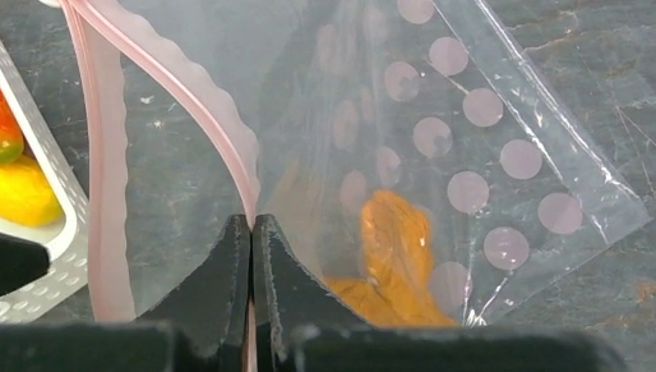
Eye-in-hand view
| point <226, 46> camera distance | 42.4 cm |
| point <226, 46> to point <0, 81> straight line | 16.8 cm |
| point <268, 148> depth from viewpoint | 38.6 cm |
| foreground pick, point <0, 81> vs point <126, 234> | point <0, 81> |
